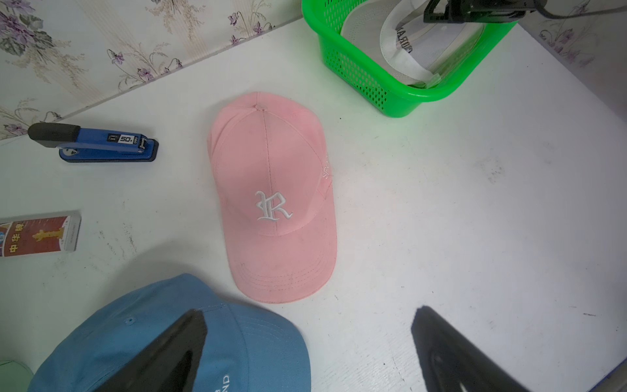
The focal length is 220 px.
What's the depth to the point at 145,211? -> 0.342 m
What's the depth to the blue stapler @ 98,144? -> 0.327 m
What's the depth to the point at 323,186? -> 0.315 m
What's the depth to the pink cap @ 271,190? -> 0.251 m
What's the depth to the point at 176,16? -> 0.383 m
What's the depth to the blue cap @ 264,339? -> 0.267 m
